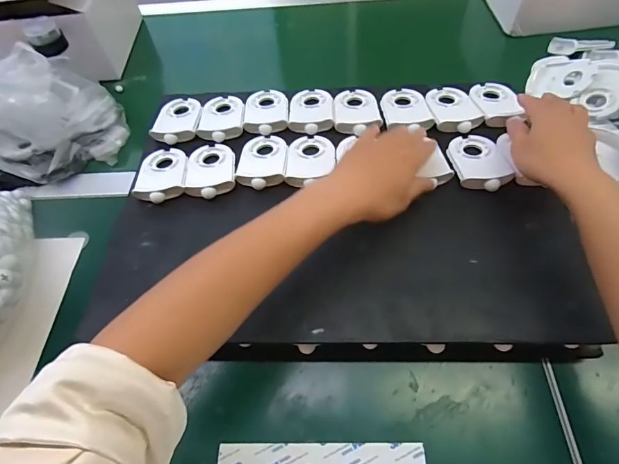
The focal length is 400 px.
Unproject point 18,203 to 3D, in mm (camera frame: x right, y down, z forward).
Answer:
(-367, -36, 501)

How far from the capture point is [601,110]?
504 mm

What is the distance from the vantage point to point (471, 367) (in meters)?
0.370

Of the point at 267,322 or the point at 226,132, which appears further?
the point at 226,132

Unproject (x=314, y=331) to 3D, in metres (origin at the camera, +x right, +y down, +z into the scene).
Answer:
(0.004, 0.091, 0.364)

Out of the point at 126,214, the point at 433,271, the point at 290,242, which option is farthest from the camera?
the point at 126,214

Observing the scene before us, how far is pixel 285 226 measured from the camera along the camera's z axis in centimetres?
30.3

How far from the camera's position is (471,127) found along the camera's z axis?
19.19 inches

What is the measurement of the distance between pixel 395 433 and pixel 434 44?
0.989 meters

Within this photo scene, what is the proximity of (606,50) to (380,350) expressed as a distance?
1.871ft

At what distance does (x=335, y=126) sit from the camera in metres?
0.507

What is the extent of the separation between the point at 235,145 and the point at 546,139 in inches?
13.68

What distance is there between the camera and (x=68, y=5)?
22.89 inches

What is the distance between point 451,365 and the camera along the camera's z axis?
1.219 feet

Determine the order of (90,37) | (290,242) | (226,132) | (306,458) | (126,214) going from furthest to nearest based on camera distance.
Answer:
(90,37)
(226,132)
(126,214)
(306,458)
(290,242)

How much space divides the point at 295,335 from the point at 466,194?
9.53 inches

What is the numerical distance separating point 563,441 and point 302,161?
370 millimetres

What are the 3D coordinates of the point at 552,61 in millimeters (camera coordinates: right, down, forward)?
(344, -242, 563)

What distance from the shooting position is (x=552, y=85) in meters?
0.553

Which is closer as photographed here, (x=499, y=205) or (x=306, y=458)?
(x=306, y=458)

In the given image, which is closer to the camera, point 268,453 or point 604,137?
point 268,453

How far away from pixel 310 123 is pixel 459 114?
0.187 metres

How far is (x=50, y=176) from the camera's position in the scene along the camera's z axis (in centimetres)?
52.9
